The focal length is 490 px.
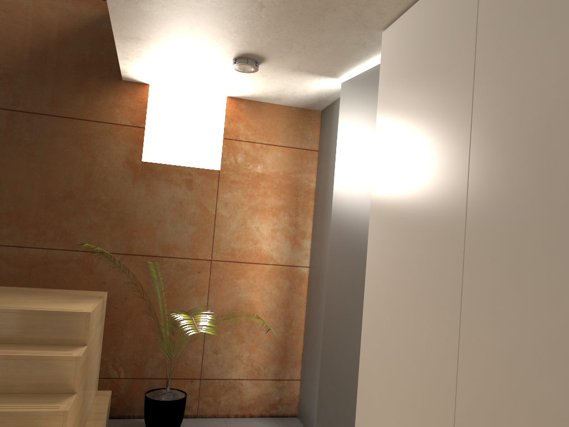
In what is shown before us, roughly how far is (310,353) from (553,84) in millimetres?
2883

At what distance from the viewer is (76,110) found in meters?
3.66

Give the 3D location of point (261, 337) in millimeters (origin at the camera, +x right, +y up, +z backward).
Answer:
(-180, -994, -3943)

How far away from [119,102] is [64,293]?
146cm

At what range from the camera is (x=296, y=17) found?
8.19 feet

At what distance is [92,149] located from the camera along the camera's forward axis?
3.67m

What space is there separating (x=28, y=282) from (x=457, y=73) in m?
3.16

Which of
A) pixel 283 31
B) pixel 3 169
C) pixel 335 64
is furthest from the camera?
pixel 3 169

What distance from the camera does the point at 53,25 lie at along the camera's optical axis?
143 inches

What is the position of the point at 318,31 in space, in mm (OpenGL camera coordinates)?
(183, 973, -2634)

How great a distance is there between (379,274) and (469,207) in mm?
712

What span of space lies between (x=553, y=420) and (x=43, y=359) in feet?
7.18

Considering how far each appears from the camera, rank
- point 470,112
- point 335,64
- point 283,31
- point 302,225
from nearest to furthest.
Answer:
point 470,112 → point 283,31 → point 335,64 → point 302,225

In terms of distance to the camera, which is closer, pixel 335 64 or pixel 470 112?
pixel 470 112

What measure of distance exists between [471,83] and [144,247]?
2728 mm

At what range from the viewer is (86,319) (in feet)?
8.81

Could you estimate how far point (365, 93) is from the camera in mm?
3041

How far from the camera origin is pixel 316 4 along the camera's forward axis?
2342mm

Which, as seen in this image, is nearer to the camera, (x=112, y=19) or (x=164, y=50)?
(x=112, y=19)

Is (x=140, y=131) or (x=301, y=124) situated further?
(x=301, y=124)

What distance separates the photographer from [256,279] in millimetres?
3952

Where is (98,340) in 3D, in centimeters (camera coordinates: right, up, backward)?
(-124, -84, -327)

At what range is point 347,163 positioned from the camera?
316 cm
